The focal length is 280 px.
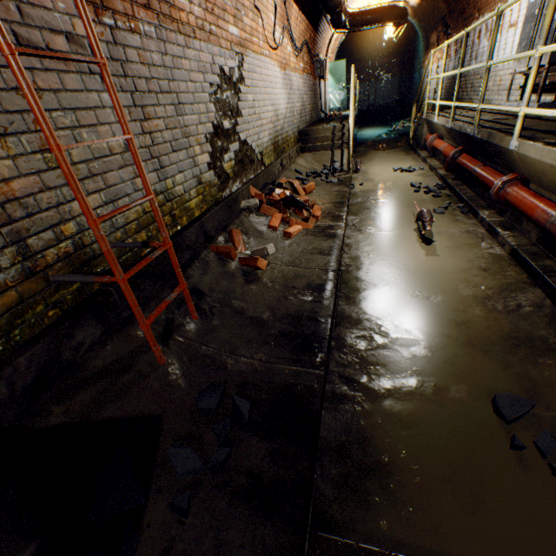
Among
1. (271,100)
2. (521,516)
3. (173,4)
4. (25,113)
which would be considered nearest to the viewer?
(521,516)

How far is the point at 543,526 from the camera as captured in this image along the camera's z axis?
112 centimetres

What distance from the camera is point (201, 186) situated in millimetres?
3035

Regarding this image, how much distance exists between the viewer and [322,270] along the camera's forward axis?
280cm

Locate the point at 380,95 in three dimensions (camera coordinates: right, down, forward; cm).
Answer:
(695, -1234, 1877)

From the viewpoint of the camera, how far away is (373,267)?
9.79 ft

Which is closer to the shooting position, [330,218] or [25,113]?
[25,113]

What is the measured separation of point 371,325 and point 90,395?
1918mm

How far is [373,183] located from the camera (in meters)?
5.78

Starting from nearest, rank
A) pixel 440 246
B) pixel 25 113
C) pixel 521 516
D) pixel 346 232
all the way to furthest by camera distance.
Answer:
pixel 521 516, pixel 25 113, pixel 440 246, pixel 346 232

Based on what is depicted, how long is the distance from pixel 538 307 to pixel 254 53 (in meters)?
4.97

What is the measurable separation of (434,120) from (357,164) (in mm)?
1746

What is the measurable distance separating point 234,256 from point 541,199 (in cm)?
294

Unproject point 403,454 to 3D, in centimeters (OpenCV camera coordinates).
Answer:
(64, 90, 141)

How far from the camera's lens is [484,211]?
11.6ft

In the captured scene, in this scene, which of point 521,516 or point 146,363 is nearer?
point 521,516

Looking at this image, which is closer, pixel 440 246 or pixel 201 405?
pixel 201 405

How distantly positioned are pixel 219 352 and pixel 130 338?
22.5 inches

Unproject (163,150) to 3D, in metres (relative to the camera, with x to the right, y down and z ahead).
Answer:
(-1.00, -1.11, 2.43)

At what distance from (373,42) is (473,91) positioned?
1385 cm

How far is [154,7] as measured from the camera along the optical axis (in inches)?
88.5

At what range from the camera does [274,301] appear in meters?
2.41

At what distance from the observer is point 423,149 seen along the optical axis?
734 centimetres
